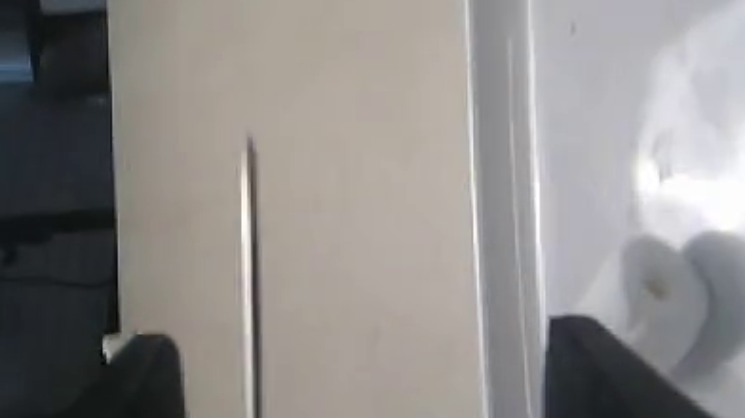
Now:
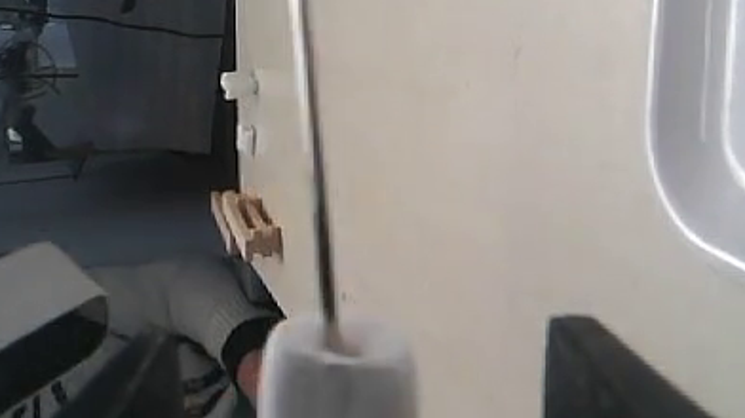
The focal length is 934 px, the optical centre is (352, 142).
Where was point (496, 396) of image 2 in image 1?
out of view
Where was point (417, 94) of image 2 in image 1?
[290, 364]
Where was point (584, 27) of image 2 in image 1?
[429, 313]
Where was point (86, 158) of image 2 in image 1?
out of view
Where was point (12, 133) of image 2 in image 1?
out of view
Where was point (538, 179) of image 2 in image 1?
out of view
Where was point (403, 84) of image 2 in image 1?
[277, 354]
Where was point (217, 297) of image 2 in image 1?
out of view
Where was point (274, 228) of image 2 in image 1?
out of view
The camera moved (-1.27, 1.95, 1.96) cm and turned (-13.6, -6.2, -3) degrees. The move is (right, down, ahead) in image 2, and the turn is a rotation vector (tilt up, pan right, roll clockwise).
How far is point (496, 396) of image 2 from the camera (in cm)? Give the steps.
Same point in image 1: out of view, so can't triangulate
Depth ≈ 35.1 cm
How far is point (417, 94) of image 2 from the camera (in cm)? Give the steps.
Same point in image 1: (290, 364)
Lens distortion: small
Without the rotation = (290, 364) rotated by (13.6, 6.2, 3) degrees = (386, 137)
Parallax in y = 137 - 94 = 43 px
Pixels from centre = 137 - 142 = -5 px
Depth = (focal length * move down - pixels from centre * move ahead) / parallax = (934 * 1.95 - (-5) * 1.96) / 43 = (1821.3 - (-9.8)) / 43 = 1831.1 / 43 = 42.6 cm
